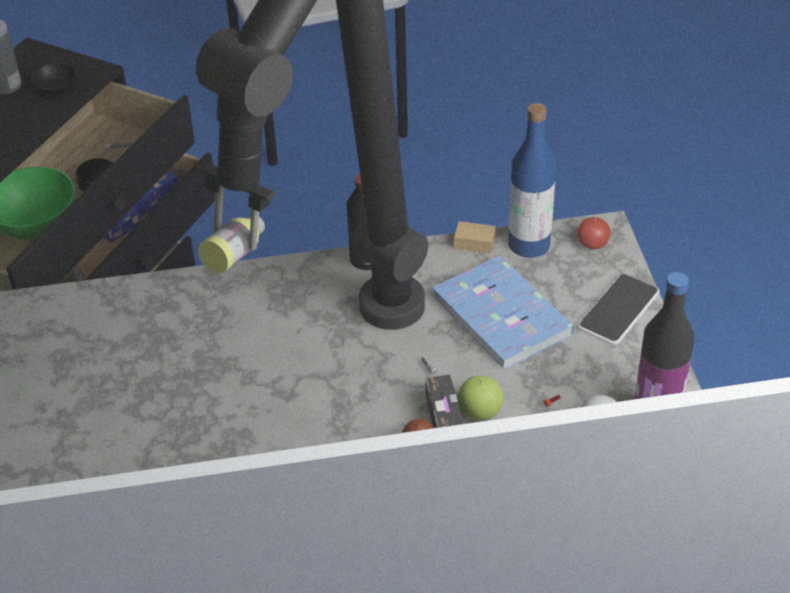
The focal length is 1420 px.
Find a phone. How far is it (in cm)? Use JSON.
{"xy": [618, 309], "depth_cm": 242.3}
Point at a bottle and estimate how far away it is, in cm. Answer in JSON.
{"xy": [532, 189], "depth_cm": 242.2}
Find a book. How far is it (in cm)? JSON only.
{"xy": [502, 312], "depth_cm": 240.4}
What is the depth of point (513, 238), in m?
2.522
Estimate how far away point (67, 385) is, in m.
2.337
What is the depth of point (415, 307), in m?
2.400
